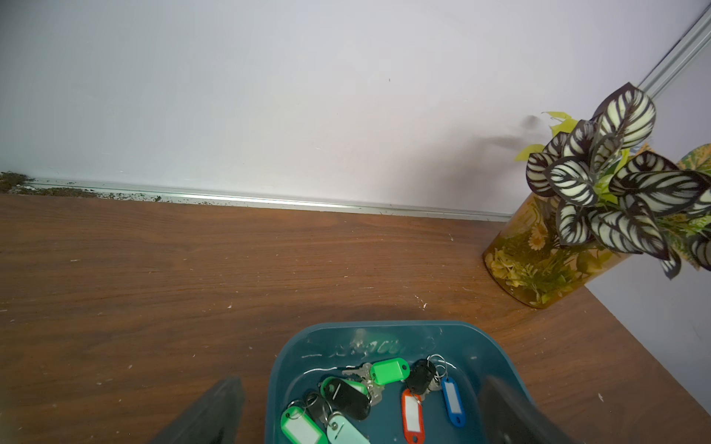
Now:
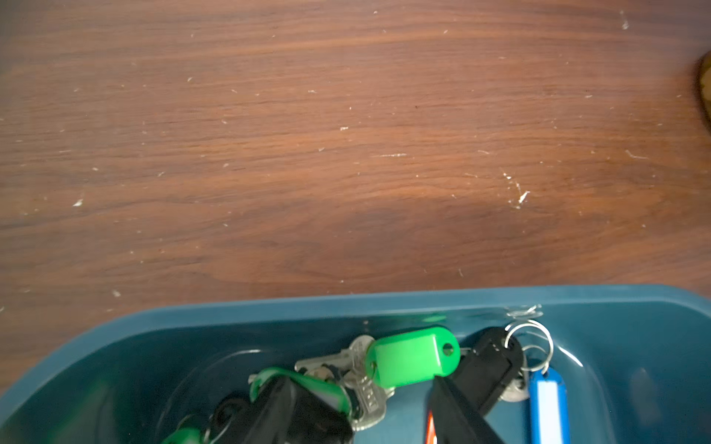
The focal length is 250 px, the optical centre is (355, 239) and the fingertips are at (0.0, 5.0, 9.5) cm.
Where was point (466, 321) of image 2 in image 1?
[409, 352]
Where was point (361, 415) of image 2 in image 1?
[371, 399]
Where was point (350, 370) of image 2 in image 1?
[364, 378]
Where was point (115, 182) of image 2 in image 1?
[246, 297]
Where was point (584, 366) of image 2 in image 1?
[459, 370]
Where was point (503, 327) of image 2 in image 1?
[426, 359]
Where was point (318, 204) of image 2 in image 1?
[338, 307]
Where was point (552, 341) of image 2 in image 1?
[445, 362]
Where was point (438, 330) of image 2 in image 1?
[398, 358]
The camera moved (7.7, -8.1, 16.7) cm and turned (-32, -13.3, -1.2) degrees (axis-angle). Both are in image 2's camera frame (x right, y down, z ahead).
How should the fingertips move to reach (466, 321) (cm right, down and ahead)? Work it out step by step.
In image 1: (409, 352)
Lens distortion: small, but non-square pixels can throw off triangulation
Depth by eye ≈ 12.9 cm
Right of the camera ≈ 5.7 cm
Down from the camera ≈ 4.0 cm
From the fingertips = (right, down, depth) - fingertips = (5.7, 4.0, 12.9) - (0.0, 5.0, 9.5) = (5.7, -1.0, 3.4) cm
Would closing now pinch that exact spot? no
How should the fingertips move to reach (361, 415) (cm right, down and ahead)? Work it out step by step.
In image 1: (371, 399)
Lens distortion: small
Corrected for the turn = (371, 399) rotated by (32, 13.3, 1.2) degrees = (423, 245)
Disparity in y = 245 - 415 = -170 px
Pixels from centre = 245 - 239 = 6 px
Depth = (focal length × move down - pixels from centre × move ahead) / disparity = (250 × (-8.1) - 6 × 16.7) / (-170) = (-2025 - 100.2) / (-170) = -2125.2 / (-170) = 12.5 cm
Right of the camera ≈ 0.3 cm
Down from the camera ≈ 8.2 cm
From the fingertips = (right, down, depth) - fingertips = (0.3, 8.2, 12.5) - (0.0, 5.0, 9.5) = (0.3, 3.2, 3.0) cm
Would closing now pinch that exact spot? no
